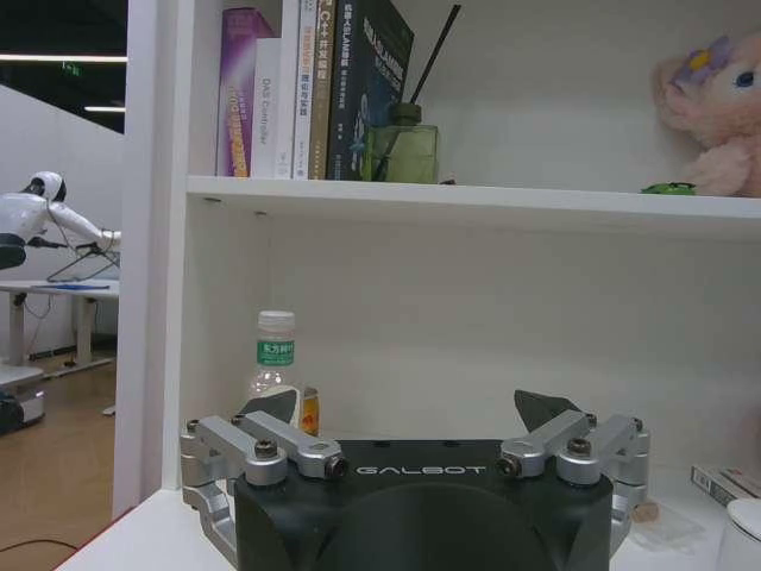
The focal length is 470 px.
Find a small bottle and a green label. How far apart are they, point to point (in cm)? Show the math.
Small bottle: at (402, 149), depth ≈ 57.0 cm
Green label: at (274, 353), depth ≈ 50.8 cm
Offset in the image plane ≈ 28.0 cm
Depth offset = 57.0 - 50.8 = 6.2 cm
Straight-line distance = √(offset in the image plane² + depth offset²) = √(28.0² + 6.2²) = 28.7 cm
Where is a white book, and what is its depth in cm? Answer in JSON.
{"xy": [268, 46], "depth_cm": 53.5}
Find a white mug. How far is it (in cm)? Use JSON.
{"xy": [741, 541], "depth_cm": 33.4}
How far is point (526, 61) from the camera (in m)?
0.67
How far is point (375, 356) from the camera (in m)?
0.72
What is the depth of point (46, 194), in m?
2.73
